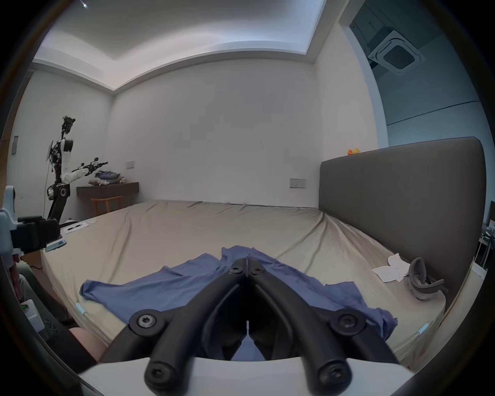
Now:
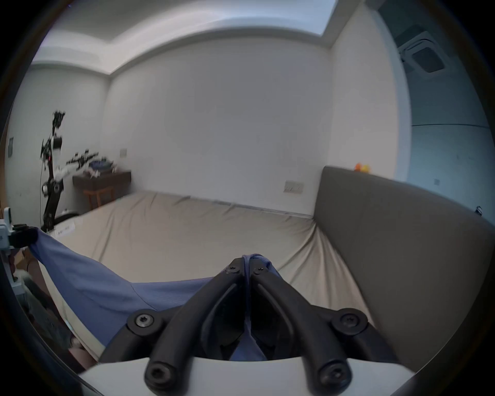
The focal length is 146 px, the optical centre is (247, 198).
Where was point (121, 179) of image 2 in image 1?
[129, 189]
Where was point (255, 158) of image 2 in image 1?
[261, 161]
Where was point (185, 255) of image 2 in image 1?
[217, 236]
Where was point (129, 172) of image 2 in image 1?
[137, 183]
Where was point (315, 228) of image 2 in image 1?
[323, 214]
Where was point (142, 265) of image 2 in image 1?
[175, 247]
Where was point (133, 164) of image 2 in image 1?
[140, 176]
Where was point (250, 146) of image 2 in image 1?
[256, 151]
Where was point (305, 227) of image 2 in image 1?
[314, 213]
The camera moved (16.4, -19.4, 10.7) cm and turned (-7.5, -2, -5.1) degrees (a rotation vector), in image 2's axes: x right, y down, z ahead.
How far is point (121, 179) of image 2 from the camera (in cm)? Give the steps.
Same point in image 1: (129, 189)
Lens distortion: too large to triangulate
Depth by eye ≈ 137.5 cm
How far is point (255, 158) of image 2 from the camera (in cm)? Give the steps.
Same point in image 1: (261, 161)
Lens distortion: small
With the camera's turn undone = (261, 161) rotated by (7.5, 2, 5.1) degrees = (271, 141)
Shift in y = 141 - 158 = -17 px
Pixels from centre = 141 - 198 = -57 px
Depth = (focal length · move down - pixels from centre · move ahead) / shift = (146 · (-19.4) - (-57) · 10.7) / (-17) = (-2832.4 - (-609.9)) / (-17) = -2222.5 / (-17) = 130.7 cm
